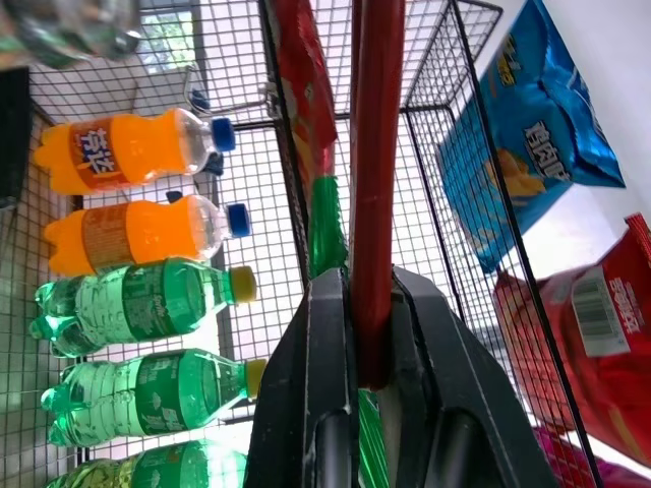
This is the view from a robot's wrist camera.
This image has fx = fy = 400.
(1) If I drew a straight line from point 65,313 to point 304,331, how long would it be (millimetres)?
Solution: 287
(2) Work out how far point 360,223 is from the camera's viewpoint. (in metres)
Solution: 0.068
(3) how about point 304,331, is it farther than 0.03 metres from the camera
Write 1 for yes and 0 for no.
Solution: 1
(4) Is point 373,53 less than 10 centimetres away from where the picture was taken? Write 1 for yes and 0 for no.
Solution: 1
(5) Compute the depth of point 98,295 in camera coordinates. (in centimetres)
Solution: 29.0
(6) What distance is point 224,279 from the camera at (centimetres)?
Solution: 31.2
